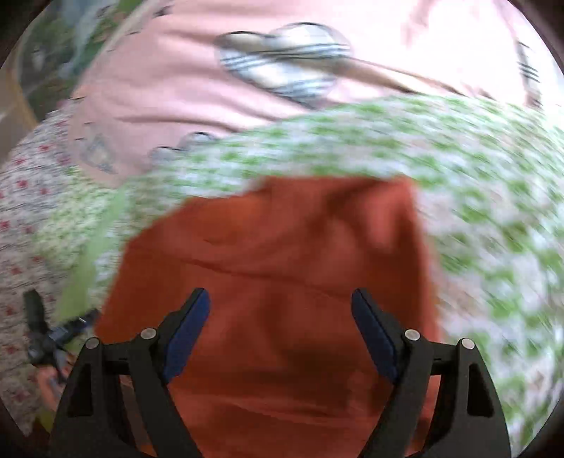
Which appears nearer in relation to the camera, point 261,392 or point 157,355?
point 157,355

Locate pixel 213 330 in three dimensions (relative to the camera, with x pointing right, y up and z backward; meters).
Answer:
(-0.064, -0.095, -0.189)

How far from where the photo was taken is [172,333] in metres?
0.071

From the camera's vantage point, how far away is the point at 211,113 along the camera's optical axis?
1.178 feet

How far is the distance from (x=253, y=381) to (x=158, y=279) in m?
0.198

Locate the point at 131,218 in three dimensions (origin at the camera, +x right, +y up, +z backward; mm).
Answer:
(-323, 30, -393)

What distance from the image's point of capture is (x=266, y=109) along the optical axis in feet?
1.156

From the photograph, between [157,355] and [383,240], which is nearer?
[157,355]

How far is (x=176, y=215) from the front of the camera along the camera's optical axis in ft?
1.021

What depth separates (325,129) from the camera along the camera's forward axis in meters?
0.283

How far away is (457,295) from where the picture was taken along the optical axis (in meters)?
0.118

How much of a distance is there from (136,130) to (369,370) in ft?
1.900

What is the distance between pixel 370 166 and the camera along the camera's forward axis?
217 mm

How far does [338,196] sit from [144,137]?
46.6 centimetres

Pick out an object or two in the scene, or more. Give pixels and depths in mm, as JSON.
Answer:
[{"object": "sweater", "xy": [282, 247], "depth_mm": 218}]

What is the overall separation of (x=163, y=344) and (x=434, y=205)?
224mm

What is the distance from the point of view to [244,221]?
0.266 m

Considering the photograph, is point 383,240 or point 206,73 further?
point 206,73
